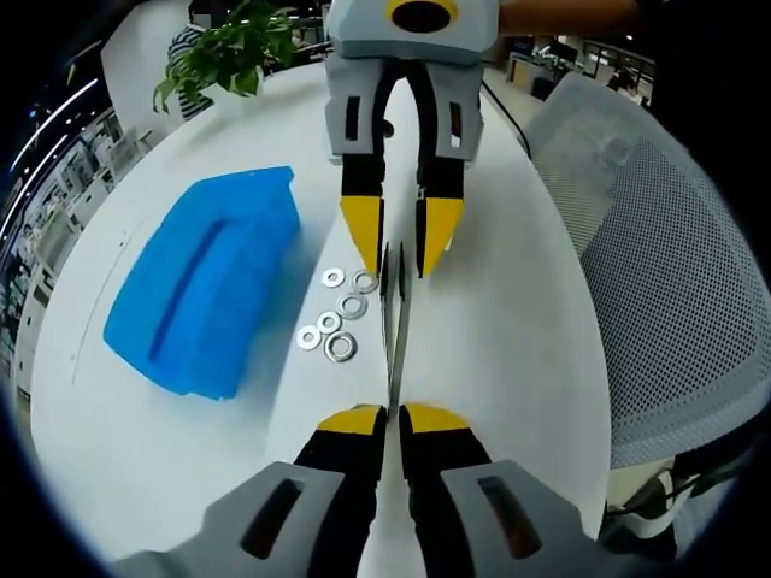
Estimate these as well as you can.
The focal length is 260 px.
Not the length, the width: how wide is the washer at x=339, y=337? I need it in centimetres.
2.0 cm
So how far away from us is the blue container at x=183, y=319 in this picture? I need it in centimetres.
15.3 cm
